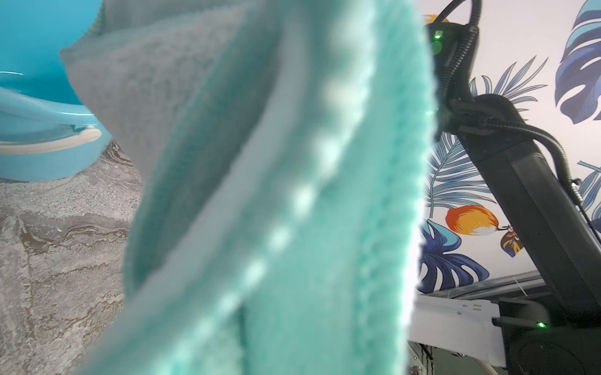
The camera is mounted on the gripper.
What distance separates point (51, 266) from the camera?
around 27.9 cm
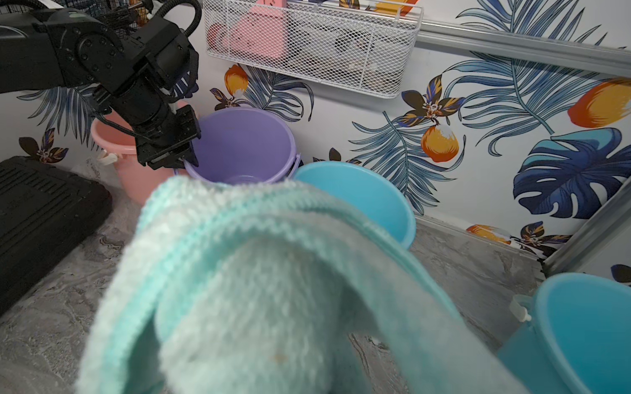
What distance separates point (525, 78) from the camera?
around 54.3 cm
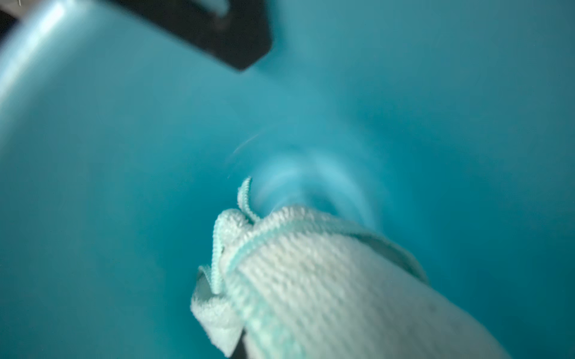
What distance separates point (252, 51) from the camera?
around 6.5 cm
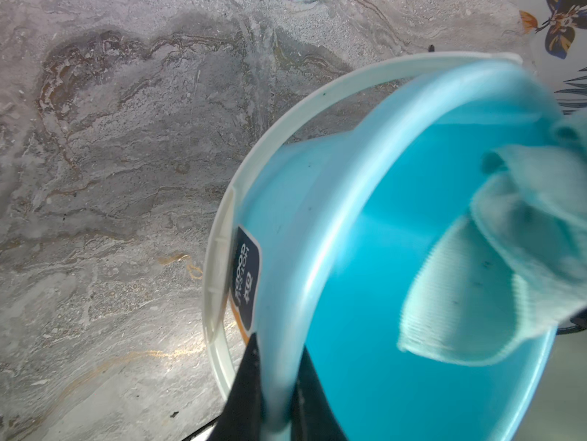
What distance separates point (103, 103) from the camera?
around 22.3 cm
